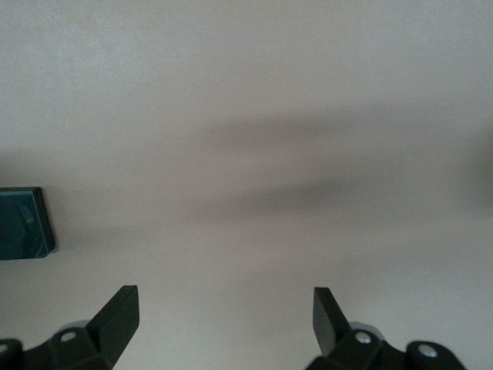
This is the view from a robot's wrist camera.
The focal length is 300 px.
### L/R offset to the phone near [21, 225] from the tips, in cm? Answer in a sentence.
The arm's lateral step to align the jaws with the phone near [21, 225] is 24.1 centimetres left.

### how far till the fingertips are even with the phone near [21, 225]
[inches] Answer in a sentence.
For the fingertips to be even with the phone near [21, 225], the arm must advance 6.6 inches.

